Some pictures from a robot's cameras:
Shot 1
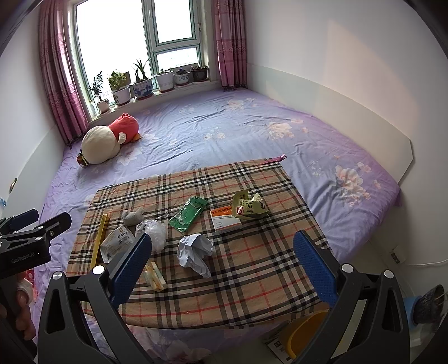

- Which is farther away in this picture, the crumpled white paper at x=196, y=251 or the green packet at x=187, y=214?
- the green packet
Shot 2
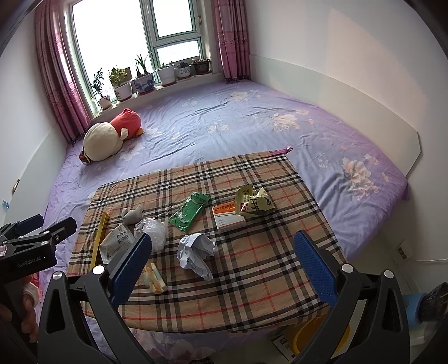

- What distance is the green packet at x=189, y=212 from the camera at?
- That's 0.326 m.
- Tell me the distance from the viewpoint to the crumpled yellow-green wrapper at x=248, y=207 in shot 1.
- Approximately 0.303 m.
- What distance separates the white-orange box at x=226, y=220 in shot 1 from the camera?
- Depth: 0.318 m.
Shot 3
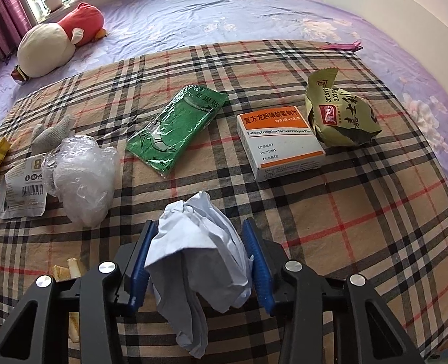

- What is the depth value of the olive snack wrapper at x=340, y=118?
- Depth: 0.123 m.
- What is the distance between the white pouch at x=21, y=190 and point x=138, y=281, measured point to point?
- 0.158 m
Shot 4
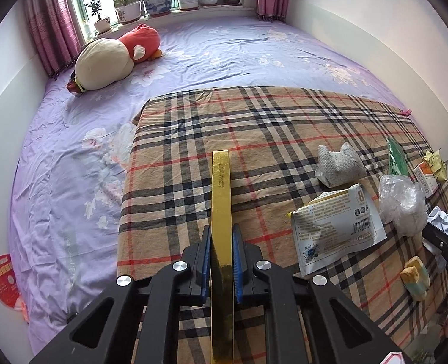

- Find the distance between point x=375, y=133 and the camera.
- About 0.197 m.
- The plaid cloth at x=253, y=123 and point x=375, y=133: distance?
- About 0.196 m apart.
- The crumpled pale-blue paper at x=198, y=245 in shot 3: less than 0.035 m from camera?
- no
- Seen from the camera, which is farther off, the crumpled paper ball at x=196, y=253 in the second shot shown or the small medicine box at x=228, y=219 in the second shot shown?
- The small medicine box is the farther one.
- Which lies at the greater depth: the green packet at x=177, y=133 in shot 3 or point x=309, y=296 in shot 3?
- The green packet at x=177, y=133 in shot 3 is deeper.
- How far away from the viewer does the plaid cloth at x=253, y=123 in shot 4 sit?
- The camera is 0.192 m from the plaid cloth at x=253, y=123 in shot 4.
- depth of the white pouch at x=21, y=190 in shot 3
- I'd say 0.134 m.
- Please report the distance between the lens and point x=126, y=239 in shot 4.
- I'd estimate 0.123 m.
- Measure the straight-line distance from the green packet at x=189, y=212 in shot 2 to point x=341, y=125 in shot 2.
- I'd say 1.128 m.
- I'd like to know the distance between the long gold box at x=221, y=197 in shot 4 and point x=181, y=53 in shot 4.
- Just about 1.006 m.
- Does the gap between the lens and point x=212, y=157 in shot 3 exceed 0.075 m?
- yes
